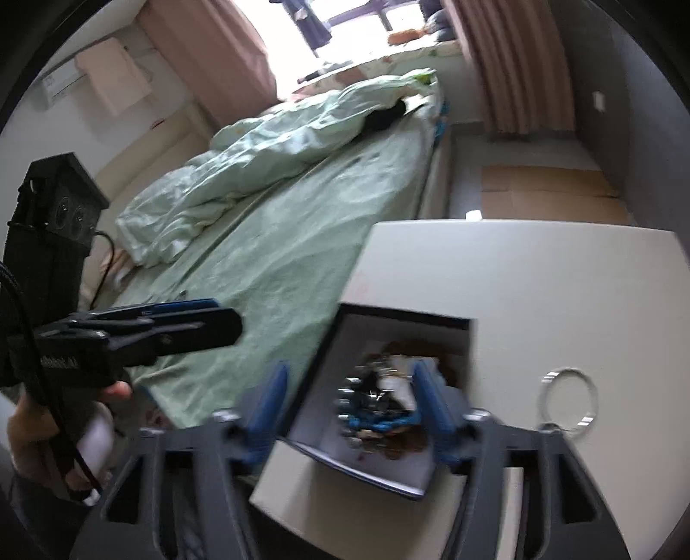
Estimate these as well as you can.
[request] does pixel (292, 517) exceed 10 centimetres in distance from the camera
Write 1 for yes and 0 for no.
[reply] 1
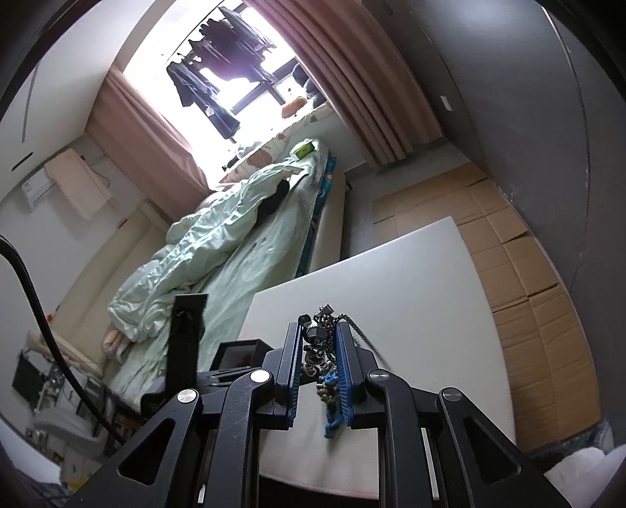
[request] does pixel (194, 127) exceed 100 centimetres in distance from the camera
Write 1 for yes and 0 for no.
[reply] 1
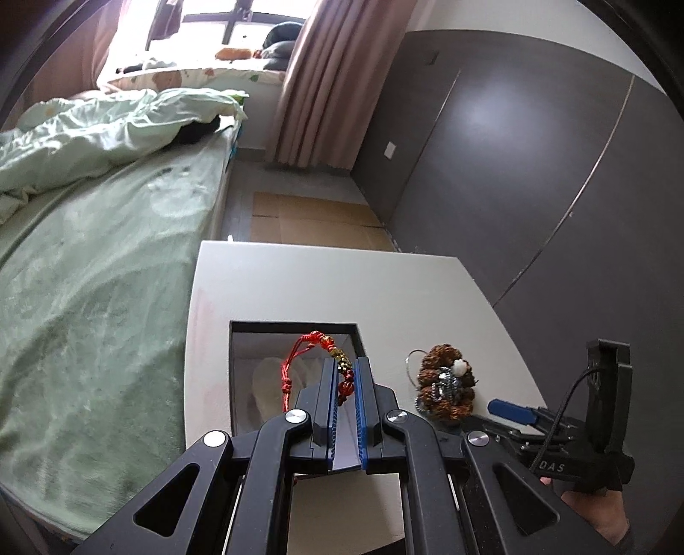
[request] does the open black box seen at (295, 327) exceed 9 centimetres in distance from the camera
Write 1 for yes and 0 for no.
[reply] 1
